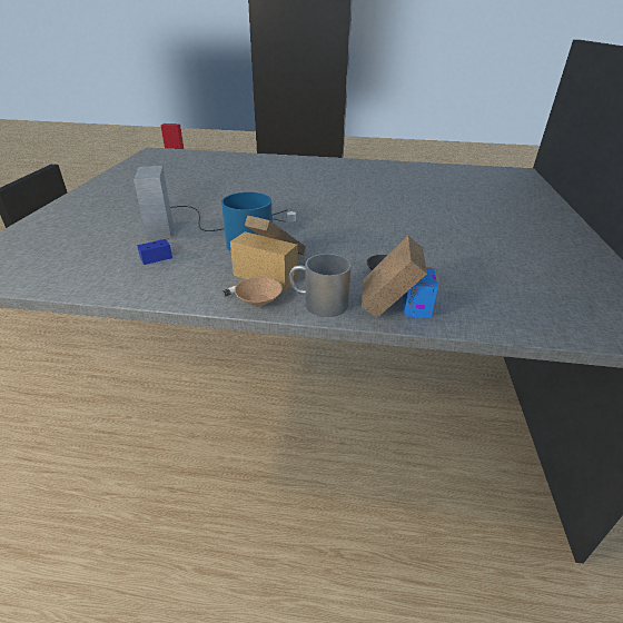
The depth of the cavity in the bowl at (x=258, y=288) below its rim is 2.8 centimetres.
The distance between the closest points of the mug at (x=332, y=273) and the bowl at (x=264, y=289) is 1.8 centimetres.
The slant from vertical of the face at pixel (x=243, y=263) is 0 degrees.
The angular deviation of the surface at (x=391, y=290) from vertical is 0 degrees.
